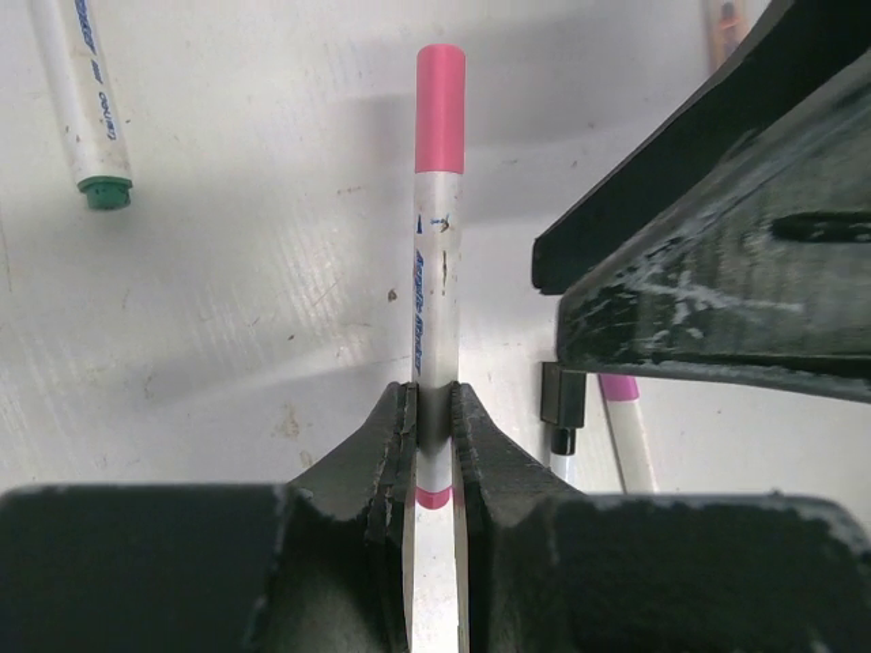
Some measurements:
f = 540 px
**Question:** Longest side of the pink cap @ 440,136 — how long (meters)? Tell me briefly.
**Answer:** Looks like 0.030 m.

**Question:** how wide the pink cap @ 440,136 is (meters)? Tell me briefly.
**Answer:** Maybe 0.011 m.

**Question:** What's the camera depth reading for the pink cap @ 440,136 (meters)? Tell me briefly.
**Answer:** Roughly 0.131 m from the viewpoint.

